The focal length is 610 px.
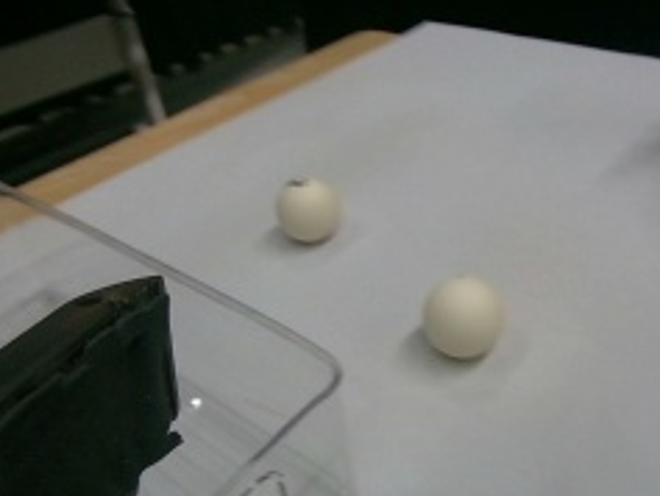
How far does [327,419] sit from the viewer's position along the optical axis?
193 mm

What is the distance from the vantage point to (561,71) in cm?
58.6

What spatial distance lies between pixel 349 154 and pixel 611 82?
272 millimetres

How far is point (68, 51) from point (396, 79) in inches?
59.86

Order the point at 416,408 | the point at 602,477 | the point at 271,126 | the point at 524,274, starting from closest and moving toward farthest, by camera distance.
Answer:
1. the point at 602,477
2. the point at 416,408
3. the point at 524,274
4. the point at 271,126

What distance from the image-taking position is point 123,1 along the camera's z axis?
1877 mm

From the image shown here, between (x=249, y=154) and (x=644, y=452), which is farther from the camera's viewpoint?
(x=249, y=154)

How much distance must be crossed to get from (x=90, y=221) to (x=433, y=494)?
1.060ft

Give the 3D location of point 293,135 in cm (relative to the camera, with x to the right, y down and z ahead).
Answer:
(-2.9, -9.6, 53.5)

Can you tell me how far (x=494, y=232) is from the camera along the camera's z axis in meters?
0.38

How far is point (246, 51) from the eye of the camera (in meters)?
2.21

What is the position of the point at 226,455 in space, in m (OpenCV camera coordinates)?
(-0.044, 0.091, 0.269)

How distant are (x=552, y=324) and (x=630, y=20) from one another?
0.74 m

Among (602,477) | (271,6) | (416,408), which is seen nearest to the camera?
(602,477)

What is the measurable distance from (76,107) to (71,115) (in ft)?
0.10

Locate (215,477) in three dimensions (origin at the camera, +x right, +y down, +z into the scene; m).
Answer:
(-0.048, 0.098, 0.261)

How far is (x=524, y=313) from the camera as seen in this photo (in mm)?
316

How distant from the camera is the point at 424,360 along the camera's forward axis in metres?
0.30

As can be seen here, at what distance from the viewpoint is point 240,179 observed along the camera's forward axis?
0.48 meters

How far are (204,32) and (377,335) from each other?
77.45 inches

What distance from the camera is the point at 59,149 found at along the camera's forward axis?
189.0 centimetres

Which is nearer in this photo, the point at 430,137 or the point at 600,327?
the point at 600,327

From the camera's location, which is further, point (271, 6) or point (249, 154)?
point (271, 6)
